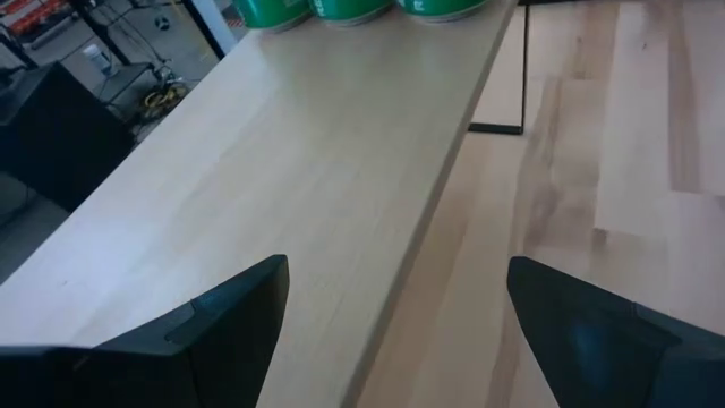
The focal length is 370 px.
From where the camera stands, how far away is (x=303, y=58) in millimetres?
234

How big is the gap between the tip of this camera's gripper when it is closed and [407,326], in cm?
16.7

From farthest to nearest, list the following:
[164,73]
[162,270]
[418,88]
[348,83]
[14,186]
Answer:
[164,73]
[14,186]
[348,83]
[418,88]
[162,270]

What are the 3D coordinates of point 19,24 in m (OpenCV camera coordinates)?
(-3.398, -1.801, 3.584)

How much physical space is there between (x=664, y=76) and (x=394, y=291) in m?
0.362

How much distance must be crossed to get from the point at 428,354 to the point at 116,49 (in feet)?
11.476

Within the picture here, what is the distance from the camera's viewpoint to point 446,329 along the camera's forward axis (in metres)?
0.253

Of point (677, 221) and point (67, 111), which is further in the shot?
point (67, 111)

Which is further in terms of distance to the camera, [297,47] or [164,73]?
[164,73]

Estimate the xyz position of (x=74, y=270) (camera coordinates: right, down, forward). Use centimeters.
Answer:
(-14.1, 3.0, 17.5)

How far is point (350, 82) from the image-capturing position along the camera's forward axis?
0.203 metres

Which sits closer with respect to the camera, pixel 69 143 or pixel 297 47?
pixel 297 47

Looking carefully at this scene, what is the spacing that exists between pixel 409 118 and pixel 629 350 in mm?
129

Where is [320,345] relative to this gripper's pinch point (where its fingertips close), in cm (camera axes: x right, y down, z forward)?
(-2.5, 2.5, 0.8)

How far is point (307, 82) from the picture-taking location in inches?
8.51

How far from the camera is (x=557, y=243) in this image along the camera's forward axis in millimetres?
266

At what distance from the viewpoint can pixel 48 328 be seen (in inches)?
6.18

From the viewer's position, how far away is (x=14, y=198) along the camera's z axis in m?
2.261

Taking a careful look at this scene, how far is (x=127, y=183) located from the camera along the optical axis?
0.208m

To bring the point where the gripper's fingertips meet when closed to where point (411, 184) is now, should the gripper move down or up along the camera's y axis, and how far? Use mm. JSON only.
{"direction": "up", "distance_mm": 28}

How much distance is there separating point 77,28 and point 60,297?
4.910m

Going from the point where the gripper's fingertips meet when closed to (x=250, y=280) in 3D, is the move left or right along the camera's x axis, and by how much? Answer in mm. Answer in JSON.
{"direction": "left", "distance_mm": 37}

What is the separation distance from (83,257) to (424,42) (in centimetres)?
21.0

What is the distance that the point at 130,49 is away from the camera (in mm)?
2922

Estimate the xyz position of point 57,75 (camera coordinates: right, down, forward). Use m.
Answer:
(-1.631, -0.700, 1.919)

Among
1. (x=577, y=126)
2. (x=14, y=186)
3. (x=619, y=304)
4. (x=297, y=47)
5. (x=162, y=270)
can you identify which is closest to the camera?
(x=619, y=304)

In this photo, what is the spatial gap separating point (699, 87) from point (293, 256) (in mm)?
375
